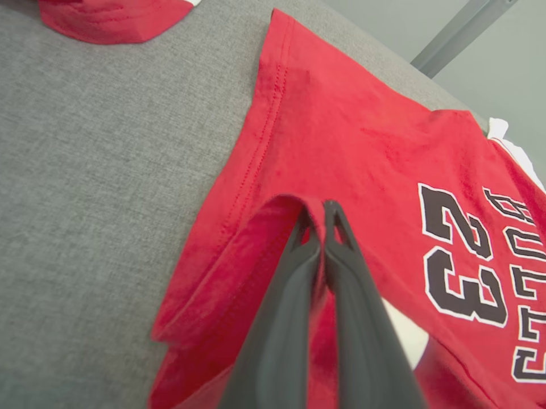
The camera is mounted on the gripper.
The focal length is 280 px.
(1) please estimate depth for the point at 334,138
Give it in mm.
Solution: 184 mm
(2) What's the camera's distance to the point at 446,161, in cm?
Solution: 23.2 cm
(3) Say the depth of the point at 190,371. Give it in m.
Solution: 0.112 m
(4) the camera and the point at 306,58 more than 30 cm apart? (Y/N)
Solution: N
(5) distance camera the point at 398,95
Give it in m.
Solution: 0.248 m
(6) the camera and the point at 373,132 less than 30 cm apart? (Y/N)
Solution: Y
